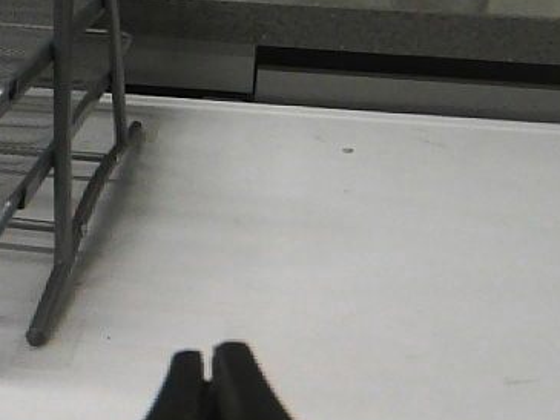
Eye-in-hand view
1. So how far away from us is point (546,89) in this picture? In mm, please. Roughly is fine. Just the number.
680
2. Looking at this photo, what's the depth of point (310,181)? In mm, please. Roughly is fine. Just the number.
564
3. How far away from the viewer does point (496,68) sit? In mm, please. Roughly is fine. Just the number.
680
4. Is the distance from the camera to point (531,48) smaller than the distance from the camera to point (95,339)? Answer yes or no.
No
5. depth from camera for point (496,376)
In mm, please. Roughly is fine. Just the number.
395
6. what depth is point (166,26) at
In mm, please. Roughly is fine. Just the number.
653
